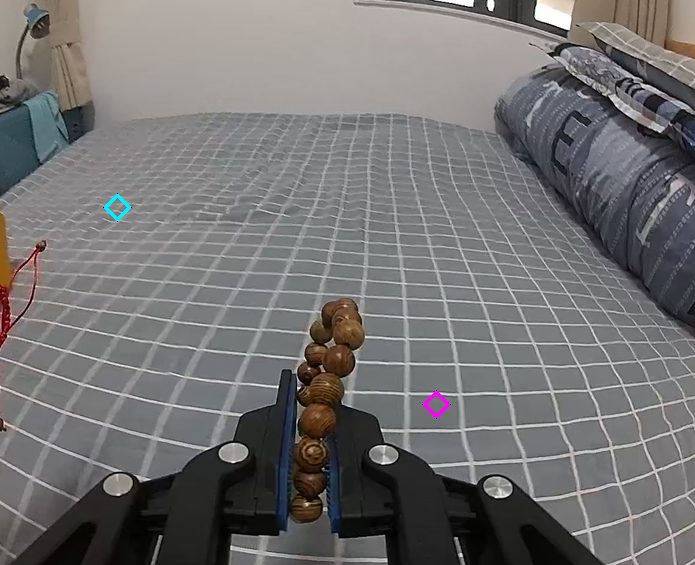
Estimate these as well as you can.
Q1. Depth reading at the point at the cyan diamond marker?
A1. 63.6 cm

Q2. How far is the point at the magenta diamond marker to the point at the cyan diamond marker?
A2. 69.0 cm

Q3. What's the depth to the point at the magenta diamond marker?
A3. 30.7 cm

